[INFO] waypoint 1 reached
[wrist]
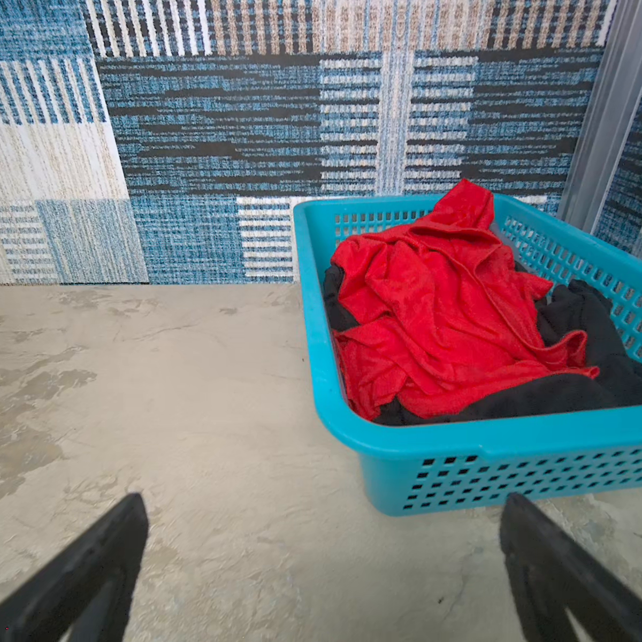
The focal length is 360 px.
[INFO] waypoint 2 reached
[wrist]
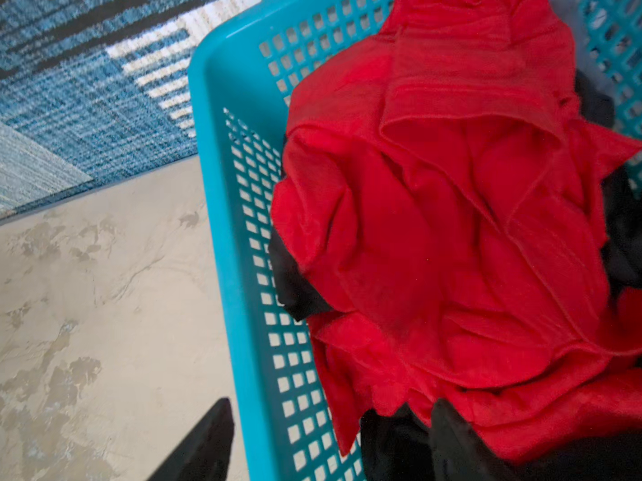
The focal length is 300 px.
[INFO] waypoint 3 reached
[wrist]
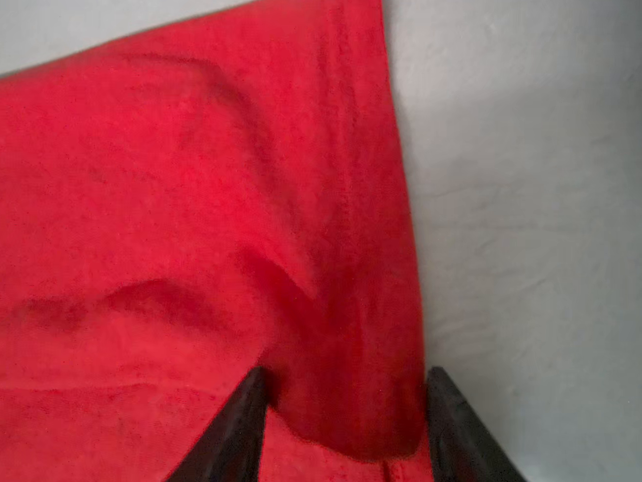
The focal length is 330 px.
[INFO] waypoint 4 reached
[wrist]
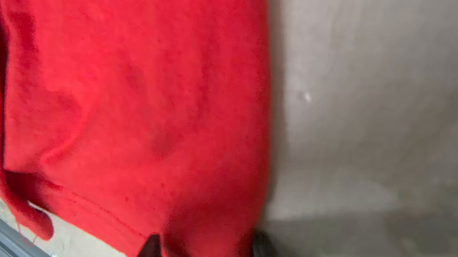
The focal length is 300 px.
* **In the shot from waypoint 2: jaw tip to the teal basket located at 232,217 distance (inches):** 4
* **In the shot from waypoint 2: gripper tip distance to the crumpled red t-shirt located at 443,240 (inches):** 4
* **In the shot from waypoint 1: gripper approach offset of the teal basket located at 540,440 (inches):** 2
